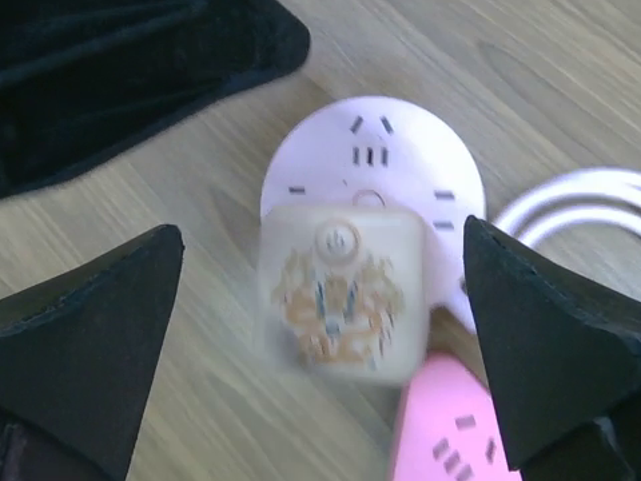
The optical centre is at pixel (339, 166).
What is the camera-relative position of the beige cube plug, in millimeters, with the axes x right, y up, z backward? (2, -45, -170)
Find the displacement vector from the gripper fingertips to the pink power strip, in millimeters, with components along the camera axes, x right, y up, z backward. (48, -89, -57)
